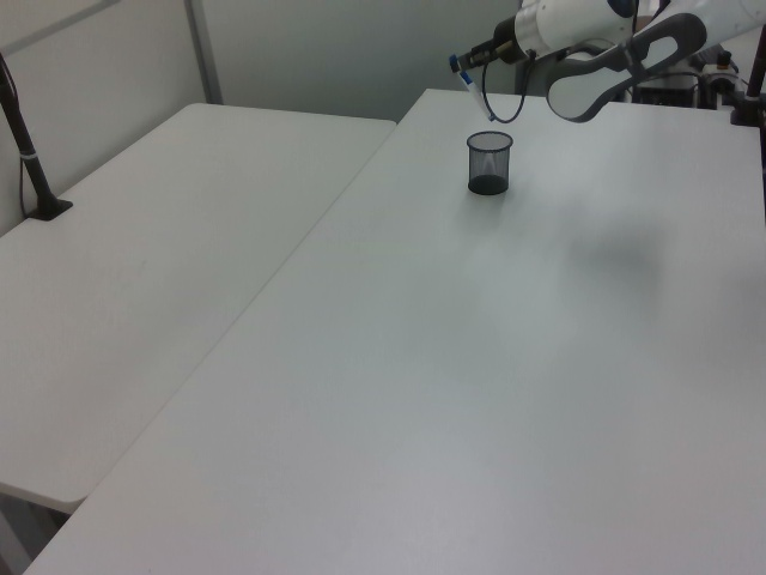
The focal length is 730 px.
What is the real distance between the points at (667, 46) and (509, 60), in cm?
31.4
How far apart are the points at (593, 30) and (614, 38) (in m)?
0.04
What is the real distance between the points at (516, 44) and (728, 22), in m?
0.35
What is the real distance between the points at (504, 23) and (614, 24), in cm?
20.7
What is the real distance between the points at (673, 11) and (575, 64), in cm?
15.7
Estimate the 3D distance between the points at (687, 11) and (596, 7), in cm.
15.1
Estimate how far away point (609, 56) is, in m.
1.06
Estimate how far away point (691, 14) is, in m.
0.97
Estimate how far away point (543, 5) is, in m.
1.17
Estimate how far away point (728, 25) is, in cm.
97.4
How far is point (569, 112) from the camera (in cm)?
113.1
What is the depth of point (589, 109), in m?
1.12
